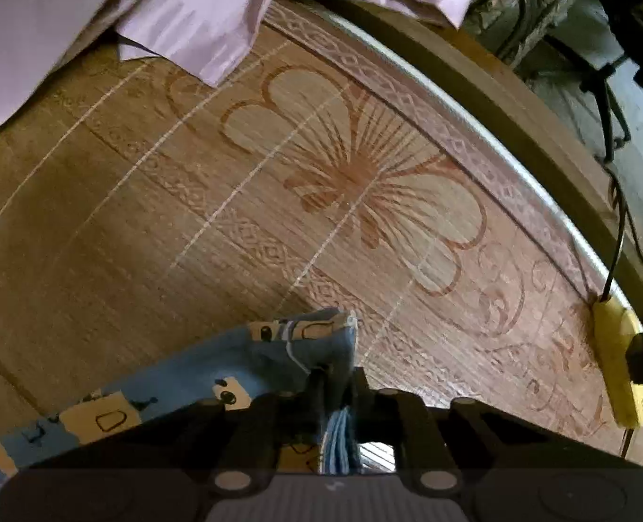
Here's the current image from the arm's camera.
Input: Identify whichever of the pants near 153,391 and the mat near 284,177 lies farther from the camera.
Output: mat
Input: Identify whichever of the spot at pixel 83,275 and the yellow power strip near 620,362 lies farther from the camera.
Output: yellow power strip near 620,362
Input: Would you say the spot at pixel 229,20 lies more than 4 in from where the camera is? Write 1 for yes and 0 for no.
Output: 1
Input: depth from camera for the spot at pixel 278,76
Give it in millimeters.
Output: 230
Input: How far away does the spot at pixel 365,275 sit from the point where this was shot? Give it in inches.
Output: 8.3
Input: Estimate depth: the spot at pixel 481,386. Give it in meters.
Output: 0.215
